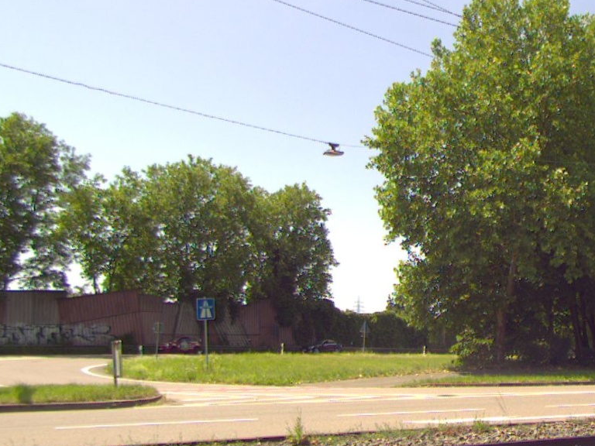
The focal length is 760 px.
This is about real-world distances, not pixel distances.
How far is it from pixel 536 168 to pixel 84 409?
19929mm

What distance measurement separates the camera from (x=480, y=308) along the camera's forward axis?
33080mm

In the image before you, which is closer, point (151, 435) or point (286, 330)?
point (151, 435)

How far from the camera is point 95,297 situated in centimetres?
6509

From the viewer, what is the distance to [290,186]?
3100 inches

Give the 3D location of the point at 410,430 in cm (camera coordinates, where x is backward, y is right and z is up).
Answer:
(-944, 143, -252)

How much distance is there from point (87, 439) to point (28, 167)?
52.6 meters

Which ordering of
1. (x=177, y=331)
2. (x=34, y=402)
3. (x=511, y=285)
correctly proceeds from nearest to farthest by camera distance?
(x=34, y=402)
(x=511, y=285)
(x=177, y=331)

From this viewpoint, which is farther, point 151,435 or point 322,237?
point 322,237

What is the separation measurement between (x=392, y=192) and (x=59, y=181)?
39.6 m

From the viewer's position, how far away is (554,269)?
109 ft

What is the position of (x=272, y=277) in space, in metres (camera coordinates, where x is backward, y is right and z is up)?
(-77.77, -2.30, -5.23)

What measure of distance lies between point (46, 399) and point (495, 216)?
17.1m

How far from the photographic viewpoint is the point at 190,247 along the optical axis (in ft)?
231

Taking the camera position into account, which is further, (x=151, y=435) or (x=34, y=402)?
(x=34, y=402)

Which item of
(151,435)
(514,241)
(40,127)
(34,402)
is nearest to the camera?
(151,435)

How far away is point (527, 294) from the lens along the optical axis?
41789mm

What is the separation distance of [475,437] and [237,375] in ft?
63.7

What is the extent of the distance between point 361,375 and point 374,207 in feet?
35.1

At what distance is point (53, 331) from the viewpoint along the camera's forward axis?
61.8 m

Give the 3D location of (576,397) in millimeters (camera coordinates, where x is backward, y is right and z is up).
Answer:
(-15346, 5920, -3543)

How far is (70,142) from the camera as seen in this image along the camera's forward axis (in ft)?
213

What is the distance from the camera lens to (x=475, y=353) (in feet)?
106
